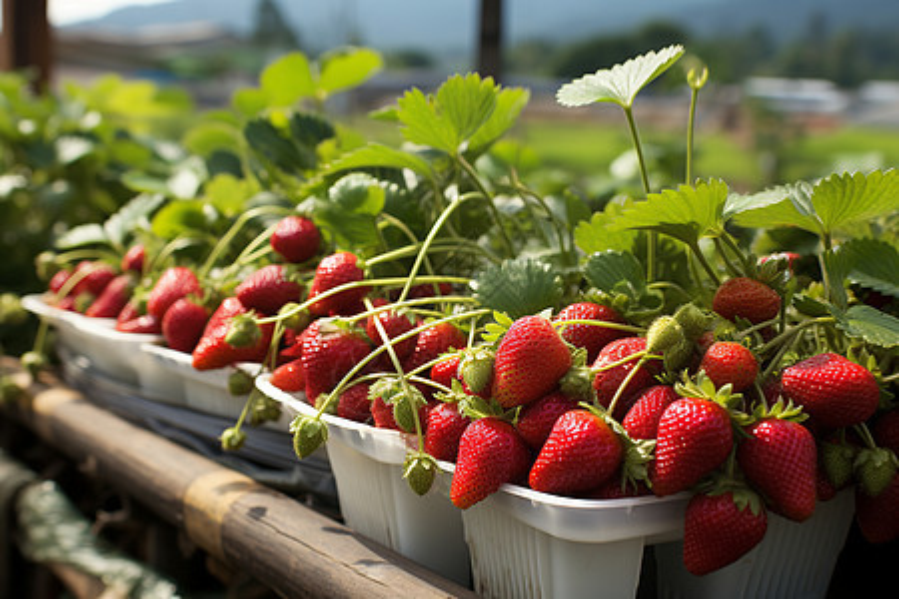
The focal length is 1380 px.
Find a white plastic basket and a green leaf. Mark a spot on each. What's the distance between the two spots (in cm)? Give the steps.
White plastic basket: pixel (388, 492), depth ≈ 65.1 cm
Green leaf: pixel (680, 212), depth ≈ 58.5 cm
Difference across the image ≈ 18.0 cm
Depth difference = 65.1 − 58.5 = 6.6 cm
Straight-line distance = √(difference across the image² + depth difference²) = √(18.0² + 6.6²) = 19.2 cm
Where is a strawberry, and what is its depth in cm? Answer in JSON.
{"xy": [782, 466], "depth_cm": 54.0}
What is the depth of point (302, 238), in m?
0.752
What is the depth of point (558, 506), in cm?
54.3
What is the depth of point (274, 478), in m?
0.760
